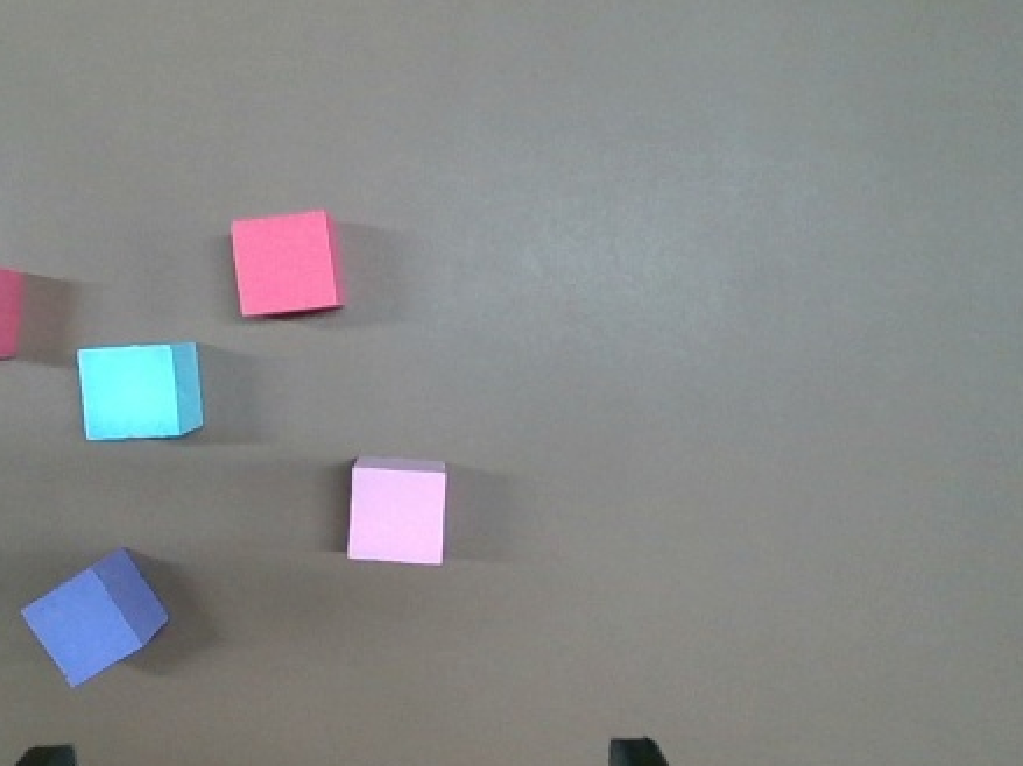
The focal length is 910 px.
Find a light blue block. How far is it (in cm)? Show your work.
Pixel: (138, 389)
Edge pixels: (82, 394), (198, 388)
Size in the image = √((198 − 82)² + (394 − 388)²) = 116 px
Physical size ≈ 7.3 cm
Depth = focal length × physical size / size in the image = 910 × 7.3 / 116 = 57.3 cm
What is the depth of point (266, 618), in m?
0.646
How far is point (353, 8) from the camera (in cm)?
59.9
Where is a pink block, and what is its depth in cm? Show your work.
Pixel: (290, 273)
Edge pixels: (237, 270), (339, 258)
Size in the image = √((339 − 237)² + (270 − 258)²) = 103 px
Physical size ≈ 6.4 cm
Depth = focal length × physical size / size in the image = 910 × 6.4 / 103 = 56.5 cm
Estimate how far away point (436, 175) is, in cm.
60.8
